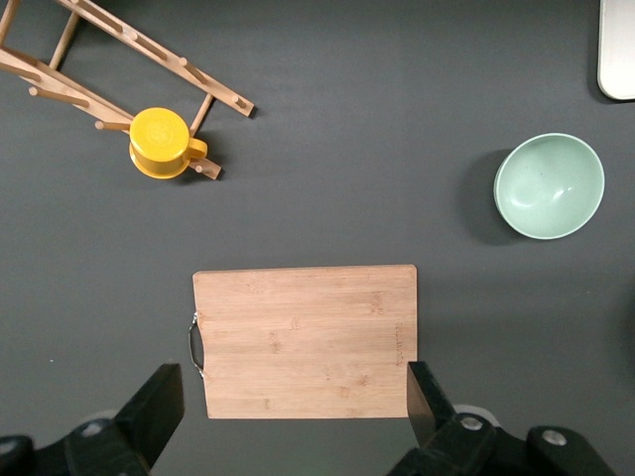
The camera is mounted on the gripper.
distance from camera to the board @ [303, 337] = 0.581 m
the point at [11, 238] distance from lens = 0.594 m
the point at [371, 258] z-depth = 0.567 m
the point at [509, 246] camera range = 0.554 m
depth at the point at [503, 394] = 0.588 m
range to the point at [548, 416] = 0.590 m
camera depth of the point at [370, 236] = 0.563 m
